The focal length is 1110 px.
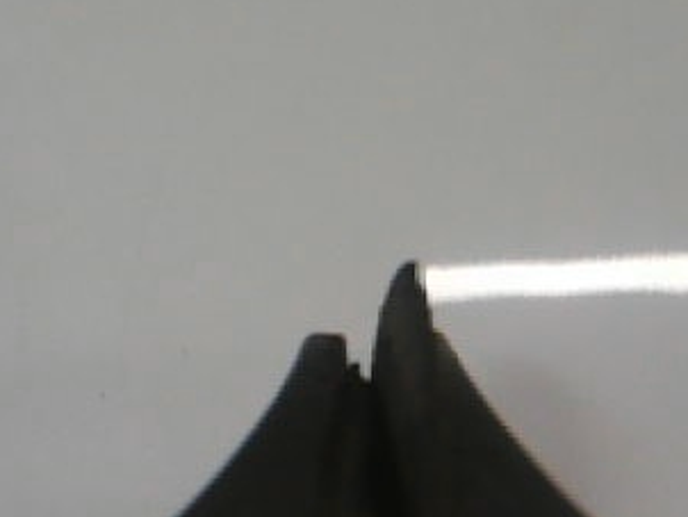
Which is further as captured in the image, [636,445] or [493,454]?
[636,445]

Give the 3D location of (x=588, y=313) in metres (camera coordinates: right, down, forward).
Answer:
(0.091, 0.020, 0.415)

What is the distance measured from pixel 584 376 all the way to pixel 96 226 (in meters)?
0.188

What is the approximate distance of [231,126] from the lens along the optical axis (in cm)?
42.0

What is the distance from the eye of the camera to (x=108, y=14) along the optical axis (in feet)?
1.389

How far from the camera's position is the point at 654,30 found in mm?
420

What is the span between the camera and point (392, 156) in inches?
16.49

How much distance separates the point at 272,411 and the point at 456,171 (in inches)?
12.59

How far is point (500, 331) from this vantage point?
0.415 m

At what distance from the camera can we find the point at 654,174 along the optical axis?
417 millimetres

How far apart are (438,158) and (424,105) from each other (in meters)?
0.021

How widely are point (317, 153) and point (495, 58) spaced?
0.254 ft

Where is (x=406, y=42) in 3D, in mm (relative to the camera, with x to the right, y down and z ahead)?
(24, -83, 422)

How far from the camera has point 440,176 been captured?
41.8cm

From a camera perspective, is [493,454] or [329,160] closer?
[493,454]

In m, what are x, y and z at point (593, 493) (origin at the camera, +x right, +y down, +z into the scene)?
(0.090, 0.084, 0.412)

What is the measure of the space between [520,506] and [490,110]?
0.344 meters

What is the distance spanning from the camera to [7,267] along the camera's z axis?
0.418 m

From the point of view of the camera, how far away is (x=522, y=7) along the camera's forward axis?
1.383 ft

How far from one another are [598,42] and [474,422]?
34.5 centimetres
